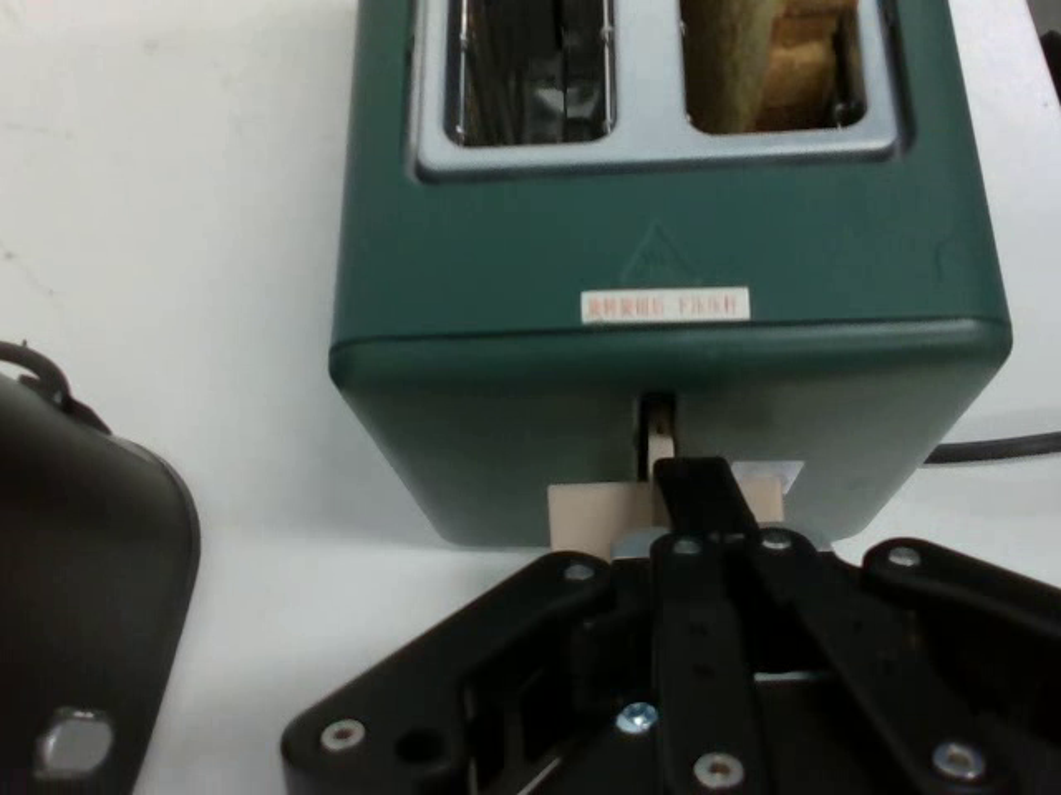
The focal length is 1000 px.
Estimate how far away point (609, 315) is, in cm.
18.2
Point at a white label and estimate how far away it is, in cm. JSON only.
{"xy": [698, 305], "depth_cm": 18.1}
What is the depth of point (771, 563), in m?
0.141
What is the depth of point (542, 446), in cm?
21.8
